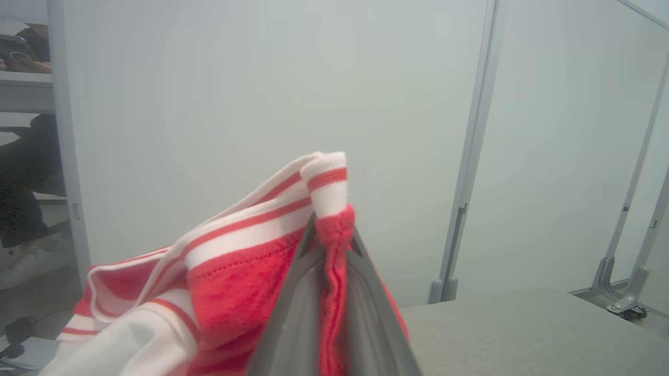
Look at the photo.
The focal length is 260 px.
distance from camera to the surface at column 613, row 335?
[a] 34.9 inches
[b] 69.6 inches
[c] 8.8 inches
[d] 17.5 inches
[d] 17.5 inches
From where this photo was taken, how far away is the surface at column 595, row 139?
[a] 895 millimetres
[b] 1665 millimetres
[a] 895 millimetres
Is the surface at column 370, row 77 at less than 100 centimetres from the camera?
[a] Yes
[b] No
[a] Yes
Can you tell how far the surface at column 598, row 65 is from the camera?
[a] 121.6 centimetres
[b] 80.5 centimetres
[b] 80.5 centimetres
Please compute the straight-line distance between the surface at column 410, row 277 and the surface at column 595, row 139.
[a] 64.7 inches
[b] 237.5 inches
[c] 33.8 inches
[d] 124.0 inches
[c] 33.8 inches
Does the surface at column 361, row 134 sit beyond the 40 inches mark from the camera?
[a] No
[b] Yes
[a] No
